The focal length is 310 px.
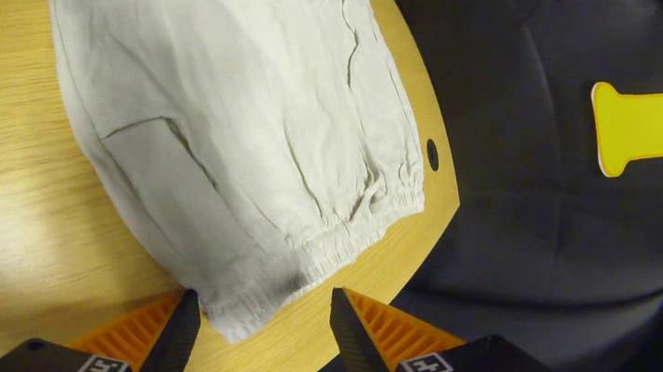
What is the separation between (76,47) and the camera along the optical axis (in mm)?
82

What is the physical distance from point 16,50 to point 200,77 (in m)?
0.100

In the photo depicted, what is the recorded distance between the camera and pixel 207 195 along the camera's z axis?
0.133 meters

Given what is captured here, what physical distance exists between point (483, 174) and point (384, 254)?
0.337 m

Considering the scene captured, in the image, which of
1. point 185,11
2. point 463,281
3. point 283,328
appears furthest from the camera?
point 463,281

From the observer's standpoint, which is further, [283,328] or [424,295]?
[424,295]

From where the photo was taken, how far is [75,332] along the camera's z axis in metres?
0.077

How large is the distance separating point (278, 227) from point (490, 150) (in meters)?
0.469

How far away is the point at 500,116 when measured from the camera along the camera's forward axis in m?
0.448

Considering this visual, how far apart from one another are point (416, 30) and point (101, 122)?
0.583 m

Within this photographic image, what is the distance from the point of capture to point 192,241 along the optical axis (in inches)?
4.99

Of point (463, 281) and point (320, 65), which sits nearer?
point (320, 65)

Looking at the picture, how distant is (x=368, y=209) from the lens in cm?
23.8

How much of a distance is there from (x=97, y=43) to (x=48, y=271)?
121 millimetres

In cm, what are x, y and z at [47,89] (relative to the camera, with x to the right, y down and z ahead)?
(-11.8, -4.6, 7.5)

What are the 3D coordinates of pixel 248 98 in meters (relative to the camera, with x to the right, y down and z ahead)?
(-0.046, -0.058, 0.159)

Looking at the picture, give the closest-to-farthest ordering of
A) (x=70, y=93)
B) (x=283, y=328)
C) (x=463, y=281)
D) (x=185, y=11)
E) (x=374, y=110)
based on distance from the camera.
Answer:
(x=70, y=93) < (x=185, y=11) < (x=283, y=328) < (x=374, y=110) < (x=463, y=281)

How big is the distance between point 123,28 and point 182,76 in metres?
0.044

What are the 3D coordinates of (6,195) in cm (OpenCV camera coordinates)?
(-12.2, 0.8, 6.2)

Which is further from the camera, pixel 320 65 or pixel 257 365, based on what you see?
pixel 320 65

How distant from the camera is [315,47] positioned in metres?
0.222

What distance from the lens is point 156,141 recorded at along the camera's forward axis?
0.114m

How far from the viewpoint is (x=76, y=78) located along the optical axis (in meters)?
0.084
